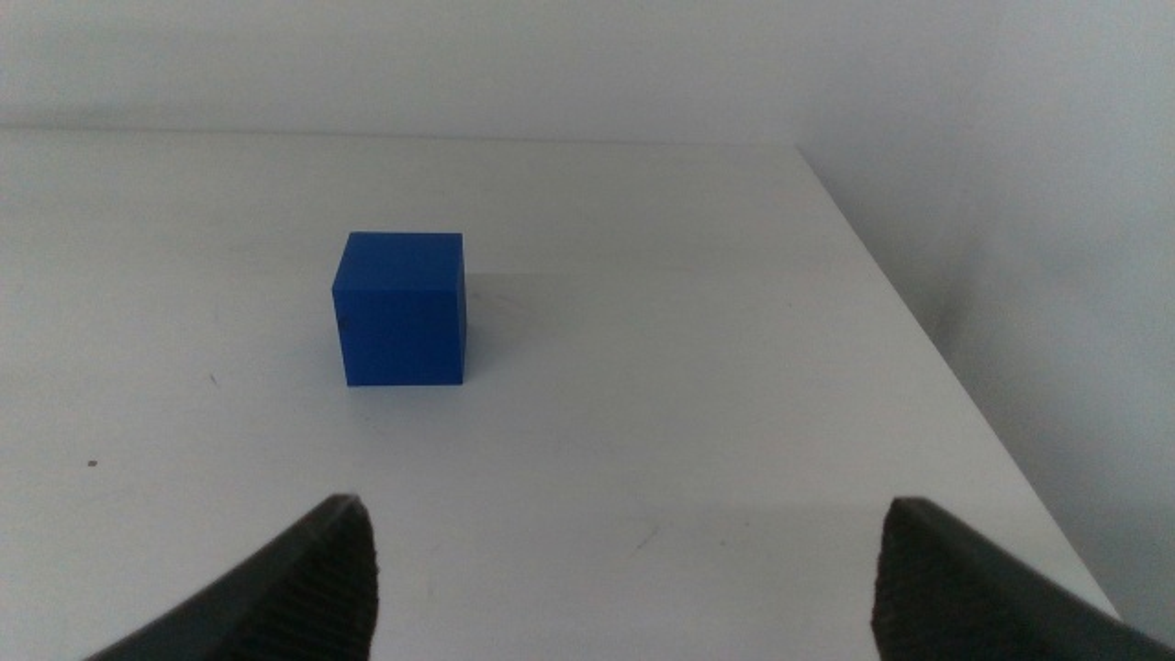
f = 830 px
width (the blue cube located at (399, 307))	5.5 cm
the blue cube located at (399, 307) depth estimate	35.6 cm
